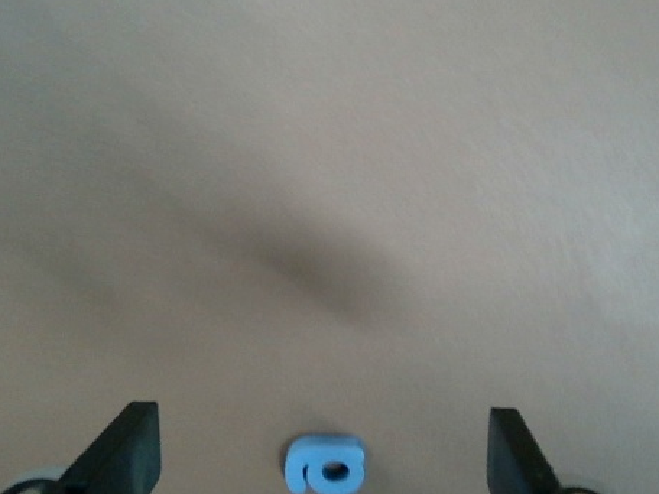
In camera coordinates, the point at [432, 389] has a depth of 0.236 meters.
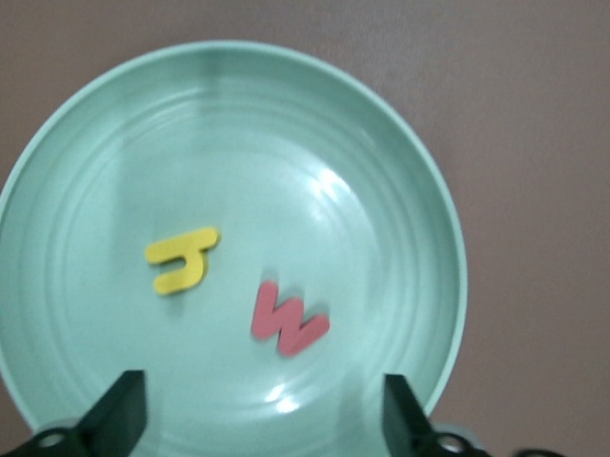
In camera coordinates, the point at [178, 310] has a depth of 0.195 meters.
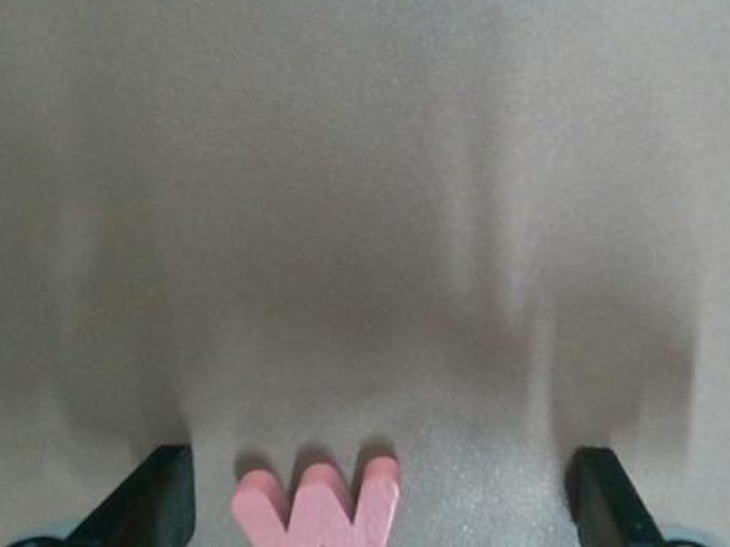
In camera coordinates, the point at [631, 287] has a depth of 0.136 meters.
